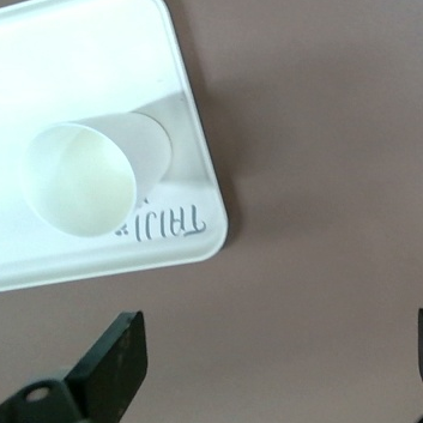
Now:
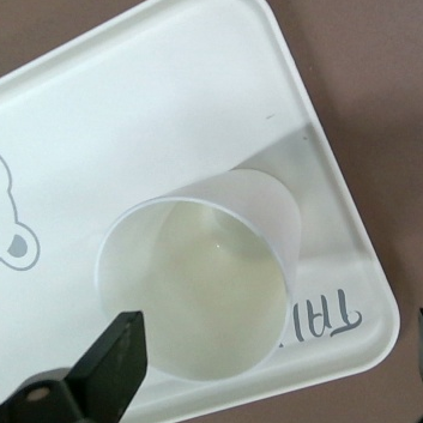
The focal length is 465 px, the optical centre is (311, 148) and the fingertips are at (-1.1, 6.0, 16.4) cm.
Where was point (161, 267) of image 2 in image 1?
[67, 169]
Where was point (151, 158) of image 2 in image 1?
[72, 94]
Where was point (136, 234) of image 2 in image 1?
[51, 143]
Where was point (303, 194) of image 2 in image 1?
[176, 137]
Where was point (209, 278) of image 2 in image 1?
[101, 183]
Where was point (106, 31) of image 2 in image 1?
[46, 1]
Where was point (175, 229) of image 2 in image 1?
[80, 145]
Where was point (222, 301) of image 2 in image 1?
[105, 198]
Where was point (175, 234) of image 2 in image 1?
[80, 148]
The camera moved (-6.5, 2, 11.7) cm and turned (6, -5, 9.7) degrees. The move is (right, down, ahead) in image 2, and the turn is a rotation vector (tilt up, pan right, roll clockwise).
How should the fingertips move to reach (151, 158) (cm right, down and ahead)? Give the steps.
In image 1: (72, 94)
Lens distortion: small
Without the rotation = (72, 94) rotated by (-6, 5, -9.7) degrees = (120, 180)
Parallax in x = 120 − 151 = -31 px
Pixels from centre = 120 − 311 = -191 px
Depth = (focal length × move right − pixels from centre × move ahead) ÷ parallax = (465 × (-6.5) − (-191) × 11.7) ÷ (-31) = (-3022.5 − (-2234.7)) ÷ (-31) = -787.8 ÷ (-31) = 25.4 cm
Right of the camera = (x − centre x) × depth ÷ focal length = (151 − 311) × 25.4 ÷ 465 = -8.7 cm
Down from the camera = (y − centre y) × depth ÷ focal length = (158 − 148) × 25.4 ÷ 465 = 0.5 cm
From the fingertips = (right, down, depth) − fingertips = (-8.7, 0.5, 25.4) − (-1.1, 6.0, 16.4) = (-7.6, -5.5, 9.0) cm
Would closing now pinch that exact spot? no
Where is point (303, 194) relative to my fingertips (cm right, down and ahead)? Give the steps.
In image 1: (176, 137)
Lens distortion: small
Without the rotation = (176, 137) rotated by (-6, 5, -9.7) degrees = (222, 204)
Parallax in x = 222 − 303 = -81 px
Pixels from centre = 222 − 311 = -89 px
Depth = (focal length × move right − pixels from centre × move ahead) ÷ parallax = (465 × (-6.5) − (-89) × 11.7) ÷ (-81) = (-3022.5 − (-1041.3)) ÷ (-81) = -1981.2 ÷ (-81) = 24.5 cm
Right of the camera = (x − centre x) × depth ÷ focal length = (303 − 311) × 24.5 ÷ 465 = -0.4 cm
Down from the camera = (y − centre y) × depth ÷ focal length = (194 − 148) × 24.5 ÷ 465 = 2.4 cm
From the fingertips = (right, down, depth) − fingertips = (-0.4, 2.4, 24.5) − (-1.1, 6.0, 16.4) = (0.7, -3.6, 8.1) cm
Would closing now pinch that exact spot? no
